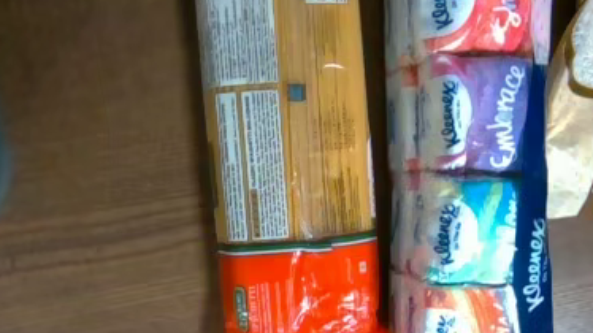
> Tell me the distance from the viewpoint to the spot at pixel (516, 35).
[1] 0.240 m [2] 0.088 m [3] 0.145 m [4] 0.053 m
[1]
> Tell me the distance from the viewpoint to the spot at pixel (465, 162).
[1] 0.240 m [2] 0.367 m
[1]
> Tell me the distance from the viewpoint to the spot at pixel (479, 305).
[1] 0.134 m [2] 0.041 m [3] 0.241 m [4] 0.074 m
[3]
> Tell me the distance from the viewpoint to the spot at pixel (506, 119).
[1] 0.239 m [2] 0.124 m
[1]
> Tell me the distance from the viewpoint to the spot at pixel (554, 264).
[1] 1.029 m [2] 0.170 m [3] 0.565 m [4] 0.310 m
[4]
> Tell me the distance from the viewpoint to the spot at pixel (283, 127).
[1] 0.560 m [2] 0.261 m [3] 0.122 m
[2]
